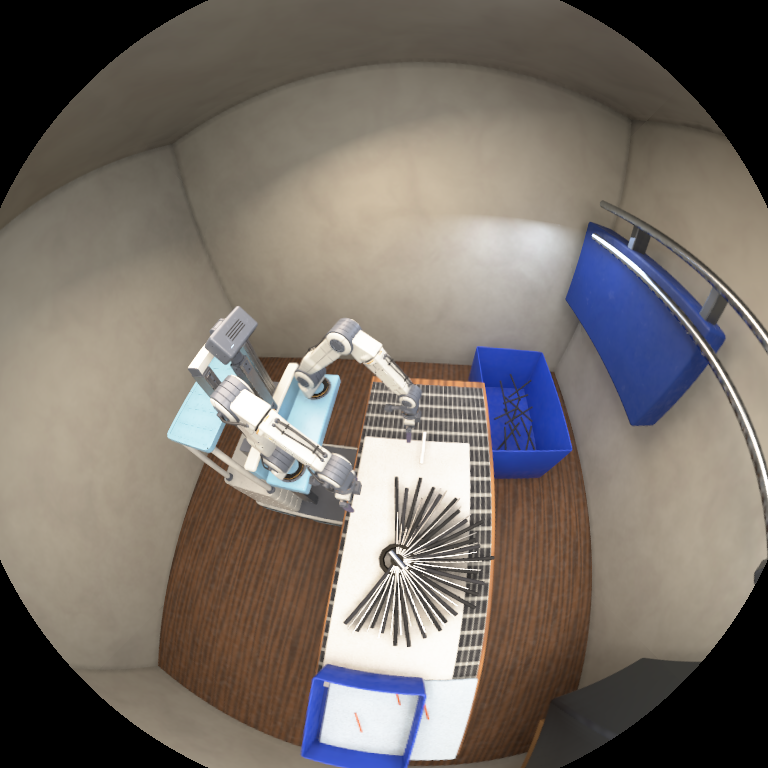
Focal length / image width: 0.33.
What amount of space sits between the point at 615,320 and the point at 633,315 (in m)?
0.160

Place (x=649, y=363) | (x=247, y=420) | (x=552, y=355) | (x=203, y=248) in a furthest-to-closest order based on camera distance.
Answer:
(x=552, y=355) → (x=203, y=248) → (x=649, y=363) → (x=247, y=420)

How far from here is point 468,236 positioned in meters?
1.492

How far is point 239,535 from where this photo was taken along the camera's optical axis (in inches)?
59.76

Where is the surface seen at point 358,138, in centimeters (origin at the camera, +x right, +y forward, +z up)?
(-15.7, 104.4, 151.3)

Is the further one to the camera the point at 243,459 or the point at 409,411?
the point at 243,459

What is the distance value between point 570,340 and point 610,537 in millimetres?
1775

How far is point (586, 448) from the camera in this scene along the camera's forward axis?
63.27 inches

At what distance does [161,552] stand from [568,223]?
4.051 metres

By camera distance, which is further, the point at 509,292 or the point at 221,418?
the point at 509,292

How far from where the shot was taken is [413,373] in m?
2.443

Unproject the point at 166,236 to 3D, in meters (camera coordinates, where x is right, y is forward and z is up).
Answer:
(-1.707, 1.232, 1.157)

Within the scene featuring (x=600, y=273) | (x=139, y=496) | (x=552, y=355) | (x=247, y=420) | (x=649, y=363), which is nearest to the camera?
(x=247, y=420)

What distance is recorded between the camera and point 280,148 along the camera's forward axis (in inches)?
42.54

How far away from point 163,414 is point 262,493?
1.199 meters

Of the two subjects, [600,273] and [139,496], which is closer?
[600,273]

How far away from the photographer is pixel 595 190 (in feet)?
3.065

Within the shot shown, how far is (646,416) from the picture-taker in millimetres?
762

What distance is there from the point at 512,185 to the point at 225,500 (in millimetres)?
3174

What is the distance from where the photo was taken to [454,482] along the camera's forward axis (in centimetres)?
101.5

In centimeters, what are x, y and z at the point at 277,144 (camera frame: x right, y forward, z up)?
(-71.2, 105.4, 160.1)

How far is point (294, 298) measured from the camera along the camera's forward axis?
210.3cm

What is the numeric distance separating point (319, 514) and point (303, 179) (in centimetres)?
223.7
